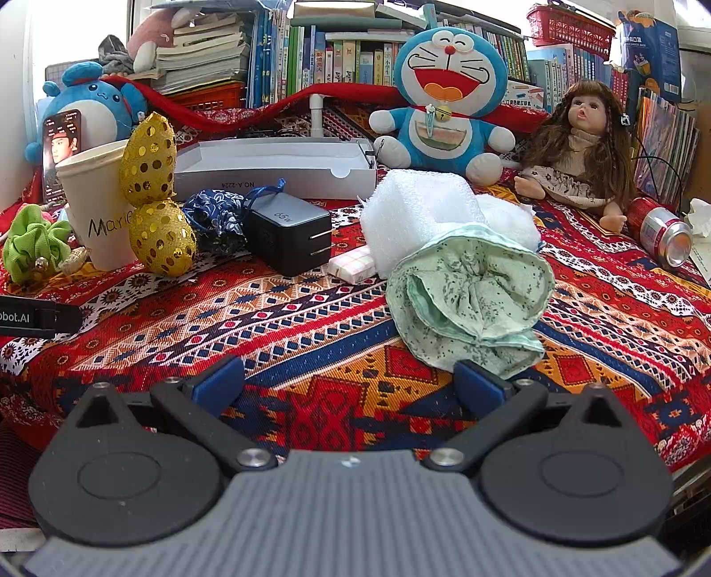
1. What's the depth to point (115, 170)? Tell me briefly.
Point (115, 170) lies at roughly 19.0 centimeters from the camera.
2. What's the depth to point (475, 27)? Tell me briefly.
Point (475, 27) lies at roughly 51.3 centimeters from the camera.
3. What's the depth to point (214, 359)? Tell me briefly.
Point (214, 359) lies at roughly 15.6 centimeters from the camera.
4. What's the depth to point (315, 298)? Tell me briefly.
Point (315, 298) lies at roughly 20.5 centimeters from the camera.
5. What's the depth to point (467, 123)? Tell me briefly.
Point (467, 123) lies at roughly 43.3 centimeters from the camera.
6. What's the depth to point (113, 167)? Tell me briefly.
Point (113, 167) lies at roughly 18.8 centimeters from the camera.
